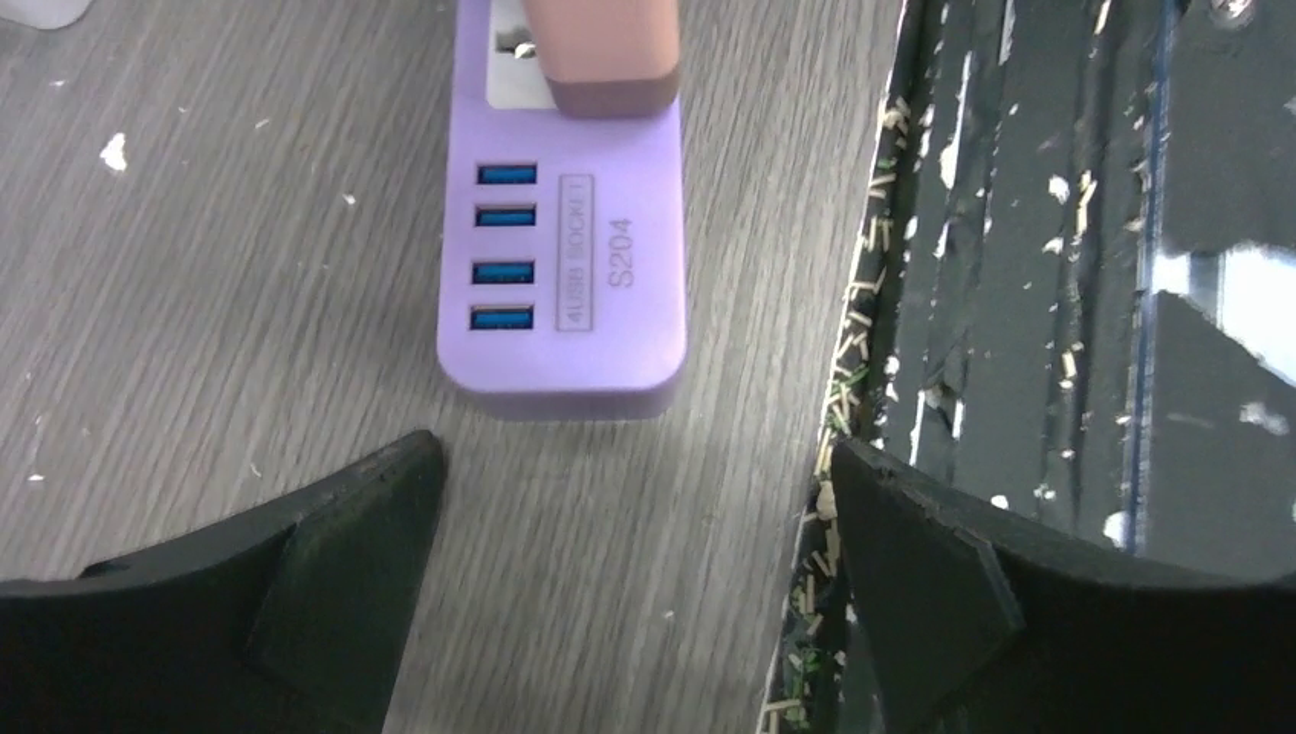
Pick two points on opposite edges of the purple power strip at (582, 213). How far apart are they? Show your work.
True size ~ 4.8 cm
Edges: (445, 207), (682, 219)
Apparent size = sqrt((682 - 445)**2 + (219 - 207)**2) = 237 px
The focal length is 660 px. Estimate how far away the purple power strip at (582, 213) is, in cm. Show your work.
Depth = focal length * true size / apparent size = 660 * 4.8 / 237 = 13.4 cm
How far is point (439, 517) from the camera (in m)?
0.15
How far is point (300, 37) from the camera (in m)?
0.18
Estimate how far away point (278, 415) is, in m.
0.15
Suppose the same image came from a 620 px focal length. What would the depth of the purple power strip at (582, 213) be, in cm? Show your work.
Depth = focal length * true size / apparent size = 620 * 4.8 / 237 = 12.6 cm
